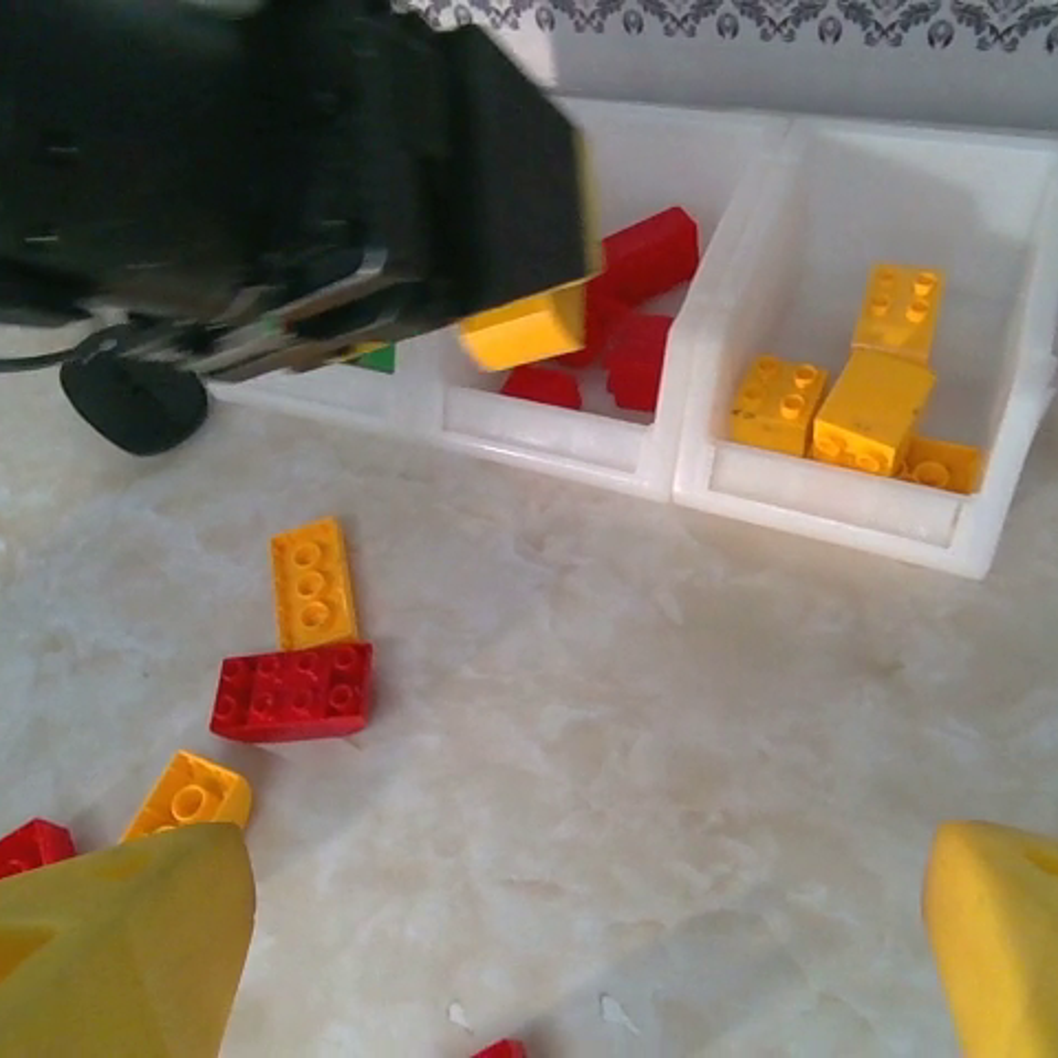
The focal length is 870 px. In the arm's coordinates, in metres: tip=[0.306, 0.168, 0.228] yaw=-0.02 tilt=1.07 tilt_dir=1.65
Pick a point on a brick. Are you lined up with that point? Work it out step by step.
Brick: pixel (525, 333)
Spot straight below the gripper: (712, 1041)
Offset right in the image ≈ -0.025 m
Offset up in the image ≈ 0.147 m
Image right, in the arm's axes = (cos(yaw), sin(yaw)) = (cos(-0.02), sin(-0.02)) = (1.000, -0.020)
Image up, in the arm's axes = (-sin(yaw), cos(yaw)) = (0.020, 1.000)
Move = offset right * image right + offset up * image up = -0.025 * (1.000, -0.020) + 0.147 * (0.020, 1.000) = (-0.022, 0.147) m
Goal = tip + move = (0.306, 0.168) + (-0.022, 0.147) = (0.284, 0.315) m
Distance to move = sqrt((-0.022)^2 + 0.147^2) = 0.149 m
Lined up (within 0.02 m)? 0.149 >= 0.02, so no
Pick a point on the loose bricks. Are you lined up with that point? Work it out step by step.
Loose bricks: pixel (292, 688)
Spot straight below the gripper: (712, 1041)
Offset right in the image ≈ -0.152 m
Offset up in the image ≈ 0.123 m
Image right, in the arm's axes = (cos(yaw), sin(yaw)) = (cos(-0.02), sin(-0.02)) = (1.000, -0.020)
Image up, in the arm's axes = (-sin(yaw), cos(yaw)) = (0.020, 1.000)
Move = offset right * image right + offset up * image up = -0.152 * (1.000, -0.020) + 0.123 * (0.020, 1.000) = (-0.150, 0.126) m
Goal = tip + move = (0.306, 0.168) + (-0.150, 0.126) = (0.156, 0.294) m
Distance to move = sqrt((-0.150)^2 + 0.126^2) = 0.196 m
Lined up (within 0.02 m)? 0.196 >= 0.02, so no
